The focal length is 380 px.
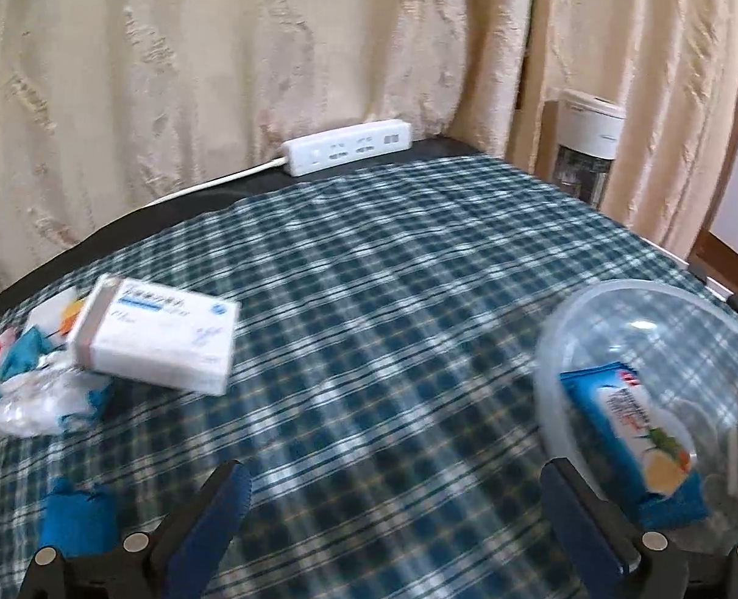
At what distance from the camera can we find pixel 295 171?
1.485 feet

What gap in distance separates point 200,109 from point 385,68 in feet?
0.79

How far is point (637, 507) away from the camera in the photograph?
0.12m

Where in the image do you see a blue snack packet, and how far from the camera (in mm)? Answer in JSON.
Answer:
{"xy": [639, 434], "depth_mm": 140}

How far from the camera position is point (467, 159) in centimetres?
48.7

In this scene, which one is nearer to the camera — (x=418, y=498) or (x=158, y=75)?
(x=418, y=498)

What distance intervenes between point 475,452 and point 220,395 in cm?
14.4

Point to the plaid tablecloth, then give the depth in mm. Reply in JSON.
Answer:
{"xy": [395, 305], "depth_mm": 253}

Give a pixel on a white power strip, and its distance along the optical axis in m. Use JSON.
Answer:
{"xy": [346, 145], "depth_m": 0.474}

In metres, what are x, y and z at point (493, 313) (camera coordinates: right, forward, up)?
(0.083, 0.242, -0.008)

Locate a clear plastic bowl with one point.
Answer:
(578, 323)

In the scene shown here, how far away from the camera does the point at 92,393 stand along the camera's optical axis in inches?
6.54

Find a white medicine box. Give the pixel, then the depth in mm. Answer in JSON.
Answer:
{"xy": [157, 343], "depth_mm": 186}

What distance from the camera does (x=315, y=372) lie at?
0.695ft

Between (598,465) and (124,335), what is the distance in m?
0.26

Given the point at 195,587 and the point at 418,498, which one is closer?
the point at 195,587

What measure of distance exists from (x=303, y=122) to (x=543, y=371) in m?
0.44

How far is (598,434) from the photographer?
0.15 metres

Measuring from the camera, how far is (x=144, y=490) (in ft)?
0.51

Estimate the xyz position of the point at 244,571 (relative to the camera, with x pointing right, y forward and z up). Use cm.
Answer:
(-5.8, 12.6, -11.5)

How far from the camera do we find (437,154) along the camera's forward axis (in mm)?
503

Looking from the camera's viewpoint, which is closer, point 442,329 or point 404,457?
point 404,457
